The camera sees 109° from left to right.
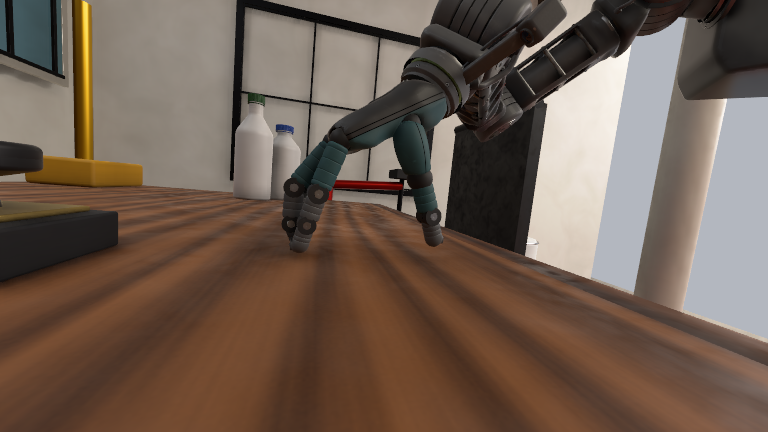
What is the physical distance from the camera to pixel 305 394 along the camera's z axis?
3.08 inches

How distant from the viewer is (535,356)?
10.9 cm

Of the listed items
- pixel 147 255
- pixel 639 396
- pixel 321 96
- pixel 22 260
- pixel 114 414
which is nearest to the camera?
pixel 114 414

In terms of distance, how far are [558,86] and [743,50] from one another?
24.4 cm

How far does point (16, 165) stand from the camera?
5.74 inches

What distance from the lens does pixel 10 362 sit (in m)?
0.08

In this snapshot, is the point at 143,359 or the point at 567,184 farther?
the point at 567,184

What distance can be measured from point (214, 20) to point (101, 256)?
269.9 centimetres

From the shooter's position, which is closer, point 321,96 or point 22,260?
point 22,260

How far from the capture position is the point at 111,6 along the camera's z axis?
196.4cm

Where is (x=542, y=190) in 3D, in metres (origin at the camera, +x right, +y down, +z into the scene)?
(1.704, -0.274, 2.997)

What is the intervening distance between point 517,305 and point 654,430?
0.271ft

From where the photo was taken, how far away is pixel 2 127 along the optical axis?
1.52 meters

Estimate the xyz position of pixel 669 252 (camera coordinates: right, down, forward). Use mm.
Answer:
(1032, 132, 1007)

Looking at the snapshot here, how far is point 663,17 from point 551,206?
9.552ft

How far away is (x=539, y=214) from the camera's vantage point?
302.5 cm

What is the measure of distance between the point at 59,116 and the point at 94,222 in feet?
8.72

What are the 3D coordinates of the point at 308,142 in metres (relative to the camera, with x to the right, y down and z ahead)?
(-0.636, -0.619, 2.348)

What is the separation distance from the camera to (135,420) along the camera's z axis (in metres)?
0.07

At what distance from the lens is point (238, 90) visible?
85.67 inches

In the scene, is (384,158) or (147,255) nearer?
(147,255)

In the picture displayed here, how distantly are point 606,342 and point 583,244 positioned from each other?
3807 mm

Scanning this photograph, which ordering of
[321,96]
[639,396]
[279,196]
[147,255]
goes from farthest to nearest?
1. [321,96]
2. [279,196]
3. [147,255]
4. [639,396]
